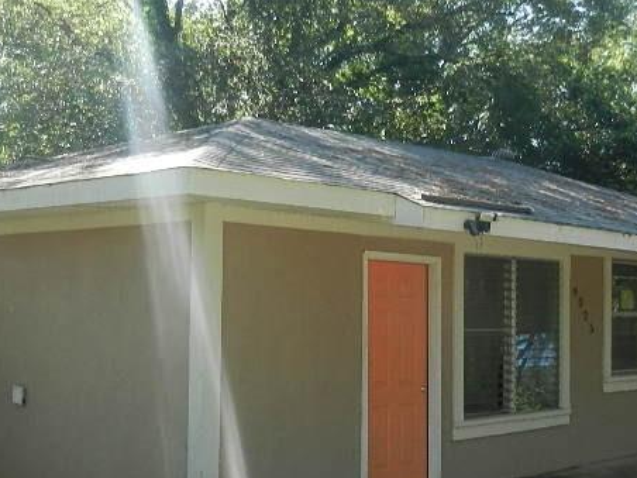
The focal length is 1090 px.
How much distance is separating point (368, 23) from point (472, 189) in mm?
13239

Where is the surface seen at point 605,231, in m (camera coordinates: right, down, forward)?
(2.48, -0.06, 9.33)

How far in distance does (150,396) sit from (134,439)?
37 cm

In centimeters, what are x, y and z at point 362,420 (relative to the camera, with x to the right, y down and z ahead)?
(36, 145, 876)

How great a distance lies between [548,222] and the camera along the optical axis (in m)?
8.75

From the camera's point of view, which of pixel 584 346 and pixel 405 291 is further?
pixel 584 346

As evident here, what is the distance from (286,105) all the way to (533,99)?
17.1 ft

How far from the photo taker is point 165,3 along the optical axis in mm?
23339

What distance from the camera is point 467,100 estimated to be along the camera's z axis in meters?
22.9

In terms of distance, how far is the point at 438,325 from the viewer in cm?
944

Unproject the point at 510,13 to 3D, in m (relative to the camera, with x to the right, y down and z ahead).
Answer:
(4.15, -4.87, 23.32)

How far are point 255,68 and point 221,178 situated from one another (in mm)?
14706

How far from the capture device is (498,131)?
22762mm

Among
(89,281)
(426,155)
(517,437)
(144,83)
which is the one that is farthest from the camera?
(144,83)

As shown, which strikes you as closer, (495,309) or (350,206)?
(350,206)

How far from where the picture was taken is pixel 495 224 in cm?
818

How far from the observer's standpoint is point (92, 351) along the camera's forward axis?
28.5 ft

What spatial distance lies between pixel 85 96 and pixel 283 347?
15520mm

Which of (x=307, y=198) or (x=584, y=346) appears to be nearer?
(x=307, y=198)

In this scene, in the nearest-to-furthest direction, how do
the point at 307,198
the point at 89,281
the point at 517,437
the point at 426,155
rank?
the point at 307,198 → the point at 89,281 → the point at 517,437 → the point at 426,155

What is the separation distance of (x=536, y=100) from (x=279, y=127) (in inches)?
499

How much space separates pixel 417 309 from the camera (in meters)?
9.35

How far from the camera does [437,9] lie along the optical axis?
2324 centimetres
